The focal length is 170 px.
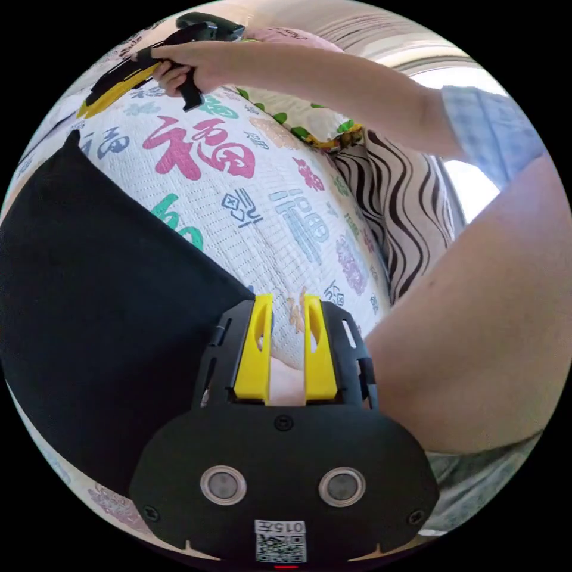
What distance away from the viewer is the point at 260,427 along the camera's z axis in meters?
0.044

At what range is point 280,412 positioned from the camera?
4.8 centimetres

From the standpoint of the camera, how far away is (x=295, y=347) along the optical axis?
0.461ft

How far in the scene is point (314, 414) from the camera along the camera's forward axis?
0.047 meters

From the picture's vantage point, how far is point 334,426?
44 millimetres

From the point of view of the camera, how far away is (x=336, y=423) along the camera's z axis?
0.044m
